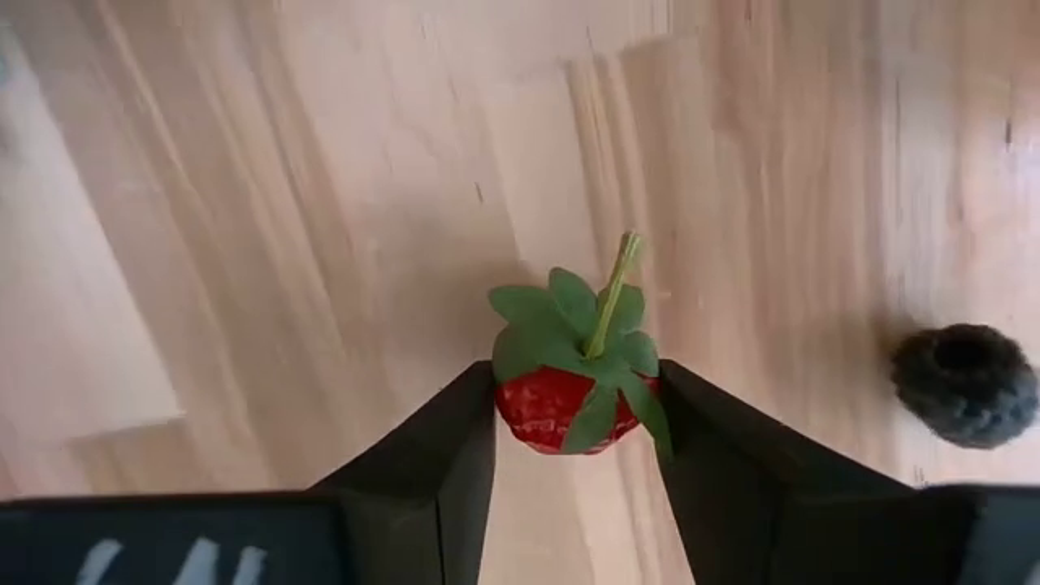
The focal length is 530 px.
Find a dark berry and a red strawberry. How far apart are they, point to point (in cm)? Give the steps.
Dark berry: pixel (966, 385), depth ≈ 9.9 cm
Red strawberry: pixel (567, 398), depth ≈ 9.0 cm
Difference across the image ≈ 7.6 cm
Depth difference = 9.9 - 9.0 = 0.9 cm
Total distance = √(difference across the image² + depth difference²) = √(7.6² + 0.9²) = 7.7 cm
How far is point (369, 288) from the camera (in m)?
0.117
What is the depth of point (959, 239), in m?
0.111
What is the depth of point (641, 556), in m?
0.134
